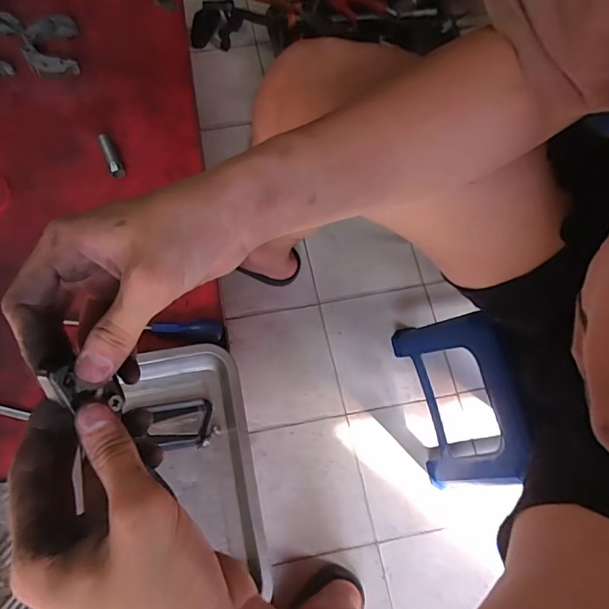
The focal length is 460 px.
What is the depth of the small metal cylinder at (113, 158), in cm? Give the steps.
Opposite edges: (102, 133), (120, 178)
True span parallel to the image plane ~ 7.3 cm
Span in the image = sqrt((120 - 102)**2 + (178 - 133)**2) = 48 px
Depth = focal length * true span / span in the image = 460 * 7.3 / 48 = 70.0 cm
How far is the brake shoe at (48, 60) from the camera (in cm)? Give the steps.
Opposite edges: (51, 14), (51, 76)
True span parallel to the image plane ~ 9.9 cm
Span in the image = 76 - 14 = 62 px
Depth = focal length * true span / span in the image = 460 * 9.9 / 62 = 73.5 cm
